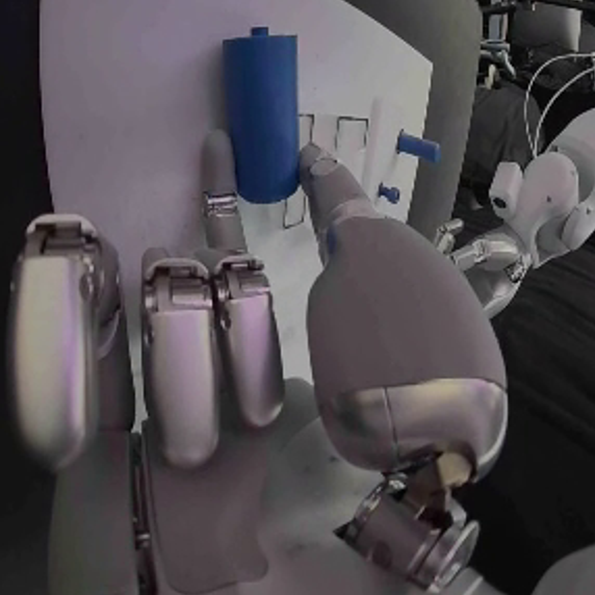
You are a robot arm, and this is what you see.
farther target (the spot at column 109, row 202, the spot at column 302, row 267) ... the spot at column 302, row 267
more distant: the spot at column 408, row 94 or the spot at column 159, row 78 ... the spot at column 408, row 94
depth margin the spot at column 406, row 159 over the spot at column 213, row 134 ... 7.1 inches
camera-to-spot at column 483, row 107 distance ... 38.5 inches
